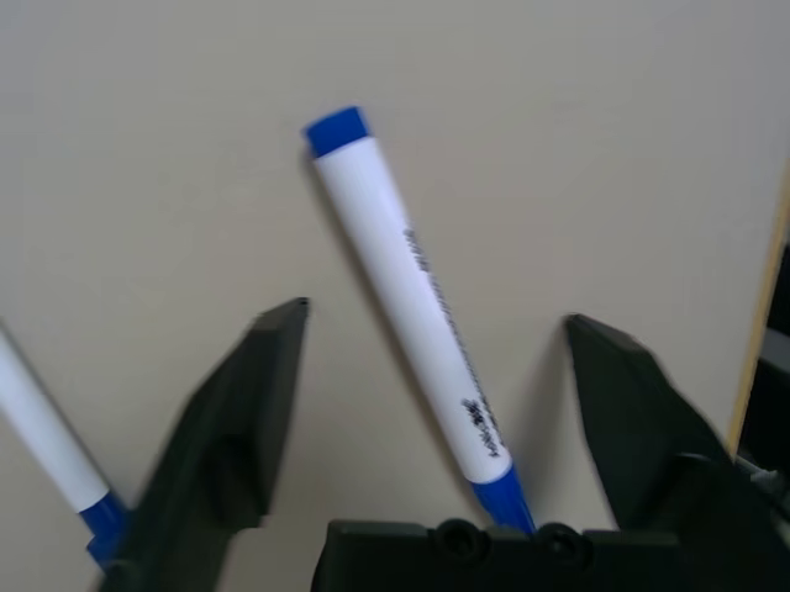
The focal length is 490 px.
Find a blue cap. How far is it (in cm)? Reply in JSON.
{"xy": [341, 128], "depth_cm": 11.4}
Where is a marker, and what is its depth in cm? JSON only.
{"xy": [349, 159], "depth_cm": 11.5}
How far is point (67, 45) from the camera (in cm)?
11.5
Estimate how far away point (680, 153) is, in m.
0.131
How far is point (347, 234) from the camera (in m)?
0.130
